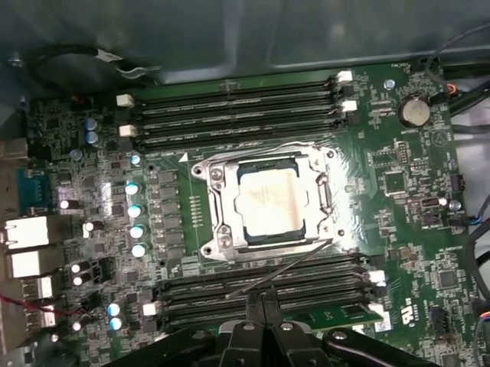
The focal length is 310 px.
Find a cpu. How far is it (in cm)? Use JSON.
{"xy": [267, 202], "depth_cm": 20.5}
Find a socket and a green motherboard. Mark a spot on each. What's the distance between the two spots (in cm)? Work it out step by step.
Socket: pixel (216, 205), depth ≈ 20.8 cm
Green motherboard: pixel (398, 184), depth ≈ 21.9 cm
Offset in the image plane ≈ 13.2 cm
Depth offset = 21.9 - 20.8 = 1.1 cm
Straight-line distance = sqrt(offset in the image plane^2 + depth offset^2) = sqrt(13.2^2 + 1.1^2) = 13.2 cm
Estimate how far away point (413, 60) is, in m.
0.222
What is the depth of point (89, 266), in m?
0.201
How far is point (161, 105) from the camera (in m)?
0.209
